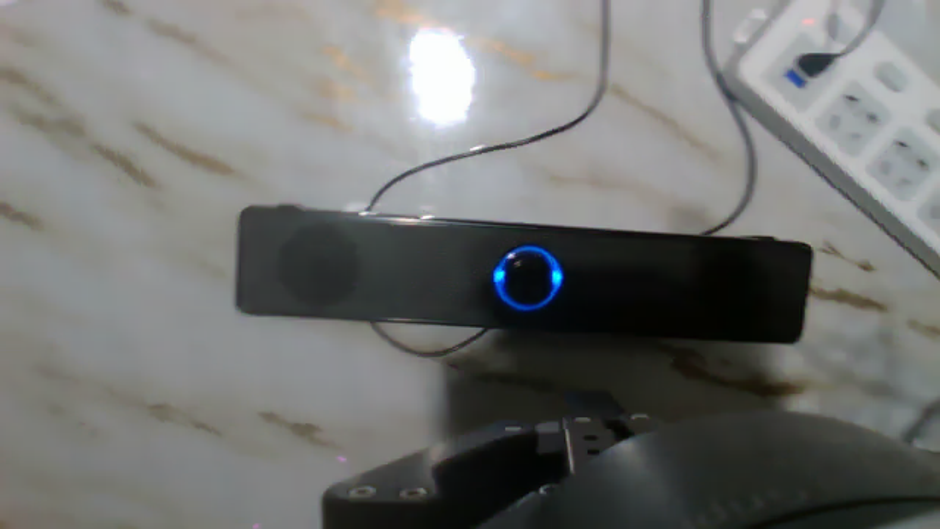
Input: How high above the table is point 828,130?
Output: 0.8 in.
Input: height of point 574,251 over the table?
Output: 2.0 in.
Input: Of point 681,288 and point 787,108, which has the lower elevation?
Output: Point 787,108.
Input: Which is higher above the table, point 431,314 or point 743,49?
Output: Point 431,314.
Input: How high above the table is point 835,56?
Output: 1.1 in.
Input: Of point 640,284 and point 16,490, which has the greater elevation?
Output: Point 640,284.
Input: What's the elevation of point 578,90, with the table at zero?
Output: 0.0 in.
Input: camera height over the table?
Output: 16.3 in.
